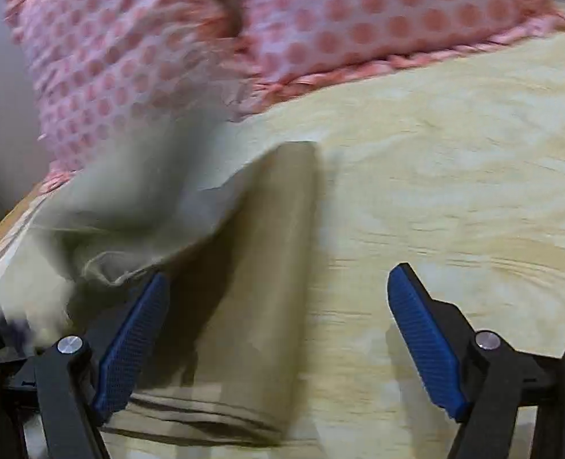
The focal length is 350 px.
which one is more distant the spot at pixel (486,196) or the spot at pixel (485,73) The spot at pixel (485,73), it's more distant.
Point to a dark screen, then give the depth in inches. I don't see the dark screen anywhere in the frame.
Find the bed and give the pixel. (538,208)
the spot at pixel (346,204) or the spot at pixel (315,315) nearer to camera The spot at pixel (315,315) is nearer the lens.
